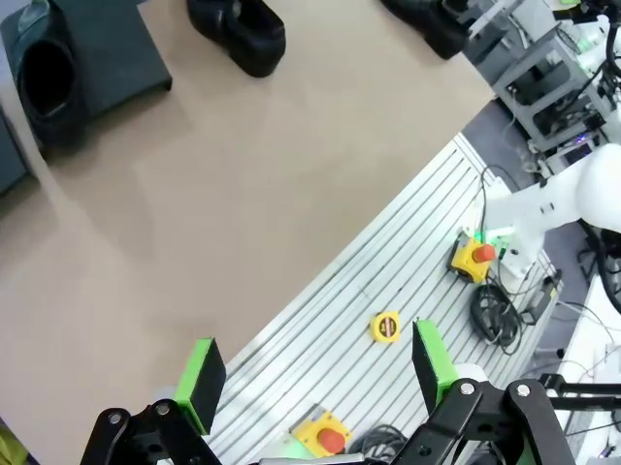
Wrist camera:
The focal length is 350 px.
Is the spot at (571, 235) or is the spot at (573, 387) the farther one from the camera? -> That's the spot at (571, 235).
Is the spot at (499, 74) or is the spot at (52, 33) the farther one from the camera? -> That's the spot at (499, 74).
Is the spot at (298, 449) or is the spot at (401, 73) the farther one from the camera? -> That's the spot at (401, 73).
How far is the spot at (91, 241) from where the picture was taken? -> I'd say 41 cm.
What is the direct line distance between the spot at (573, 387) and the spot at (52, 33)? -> Approximately 120 cm.
